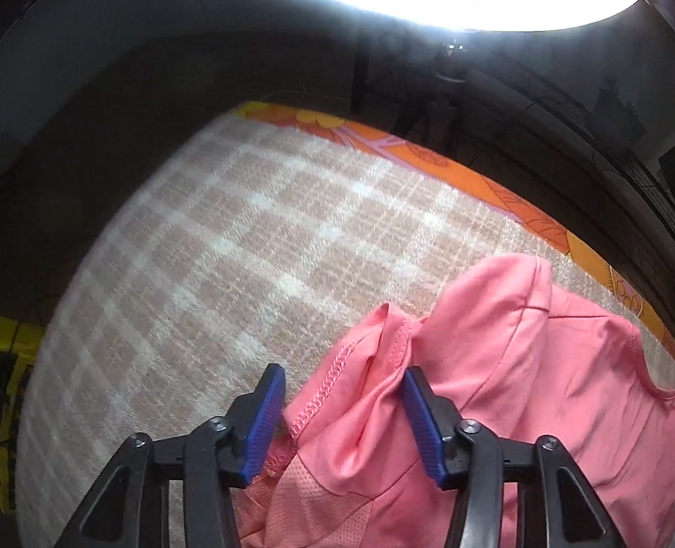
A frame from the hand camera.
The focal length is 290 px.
lens-to-point at (x=130, y=106) distance:
64.4 cm
the point at (x=277, y=66)–the point at (x=359, y=420) distance:
88.3 cm
depth to the point at (x=413, y=375):
9.5 cm
Euclidean the point at (x=130, y=106)–the point at (x=296, y=500):
111.2 cm
the point at (x=365, y=489) to the point at (x=394, y=98) dist:
75.0 cm
distance camera to the point at (x=394, y=98):
60.5 cm
depth at the point at (x=359, y=420):
9.0 cm
the point at (x=365, y=489) distance to camera:
8.0 cm
